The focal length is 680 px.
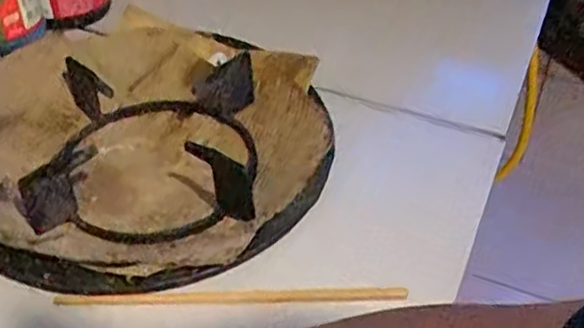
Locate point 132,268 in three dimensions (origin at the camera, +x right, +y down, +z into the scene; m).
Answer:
(-0.111, 0.073, 0.472)

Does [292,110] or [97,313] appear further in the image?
[292,110]

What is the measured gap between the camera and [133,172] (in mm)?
614

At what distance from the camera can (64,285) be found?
47.8 centimetres

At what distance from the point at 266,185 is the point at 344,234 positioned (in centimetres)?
30.9

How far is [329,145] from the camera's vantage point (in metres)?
0.570

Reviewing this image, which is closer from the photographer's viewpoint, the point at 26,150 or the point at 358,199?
the point at 26,150

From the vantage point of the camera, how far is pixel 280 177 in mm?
566

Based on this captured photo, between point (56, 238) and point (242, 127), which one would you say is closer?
point (56, 238)

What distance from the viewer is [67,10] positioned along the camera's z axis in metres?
0.726

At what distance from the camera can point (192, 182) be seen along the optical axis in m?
0.616

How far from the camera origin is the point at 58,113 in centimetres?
64.9

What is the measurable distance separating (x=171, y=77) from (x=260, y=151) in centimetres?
13.7

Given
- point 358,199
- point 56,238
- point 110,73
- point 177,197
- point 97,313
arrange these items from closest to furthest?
1. point 97,313
2. point 56,238
3. point 177,197
4. point 110,73
5. point 358,199

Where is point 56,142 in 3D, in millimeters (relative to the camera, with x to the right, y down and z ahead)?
(-222, -20, 635)

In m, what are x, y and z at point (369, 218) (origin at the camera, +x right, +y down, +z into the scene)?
(0.094, 0.067, 0.834)

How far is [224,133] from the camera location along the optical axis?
64.5cm

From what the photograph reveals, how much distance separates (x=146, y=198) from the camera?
59.2 cm

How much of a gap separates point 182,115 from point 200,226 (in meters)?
0.145

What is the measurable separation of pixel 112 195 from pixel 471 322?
0.368m

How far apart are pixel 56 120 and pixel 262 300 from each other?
301 mm

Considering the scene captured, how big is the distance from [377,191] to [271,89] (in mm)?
222

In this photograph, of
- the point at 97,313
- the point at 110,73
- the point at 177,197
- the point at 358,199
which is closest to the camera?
the point at 97,313
